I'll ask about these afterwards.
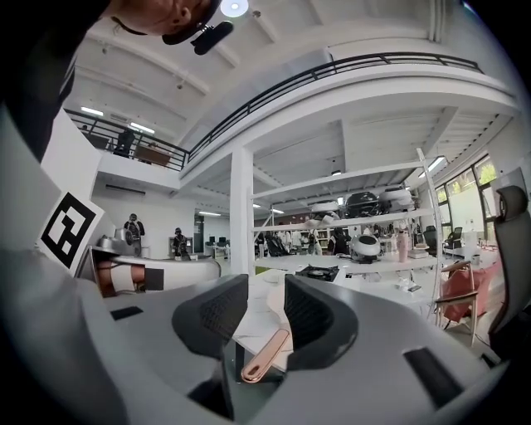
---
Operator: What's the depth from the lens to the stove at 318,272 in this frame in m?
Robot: 0.63 m
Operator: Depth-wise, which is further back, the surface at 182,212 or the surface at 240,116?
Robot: the surface at 182,212
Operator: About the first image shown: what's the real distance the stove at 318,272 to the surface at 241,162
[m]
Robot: 1.56 m
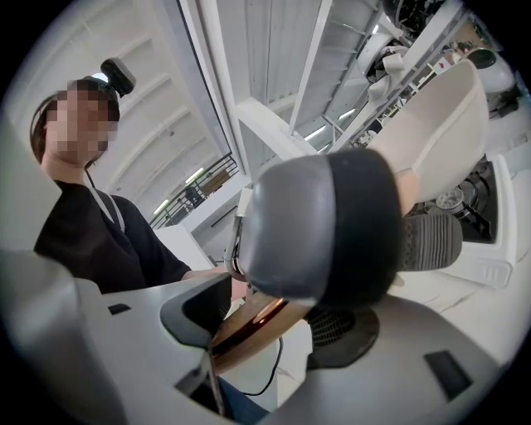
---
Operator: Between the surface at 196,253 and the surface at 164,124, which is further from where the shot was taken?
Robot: the surface at 164,124
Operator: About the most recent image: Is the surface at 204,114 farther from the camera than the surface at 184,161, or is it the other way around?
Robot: the surface at 184,161
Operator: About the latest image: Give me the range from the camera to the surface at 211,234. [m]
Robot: 4.09 m
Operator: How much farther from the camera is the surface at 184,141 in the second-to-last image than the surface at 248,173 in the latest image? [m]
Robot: 0.90 m
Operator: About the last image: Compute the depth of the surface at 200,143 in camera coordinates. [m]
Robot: 4.92 m
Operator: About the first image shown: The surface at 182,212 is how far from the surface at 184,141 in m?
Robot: 2.82 m
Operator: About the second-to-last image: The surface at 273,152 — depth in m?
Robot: 2.23 m
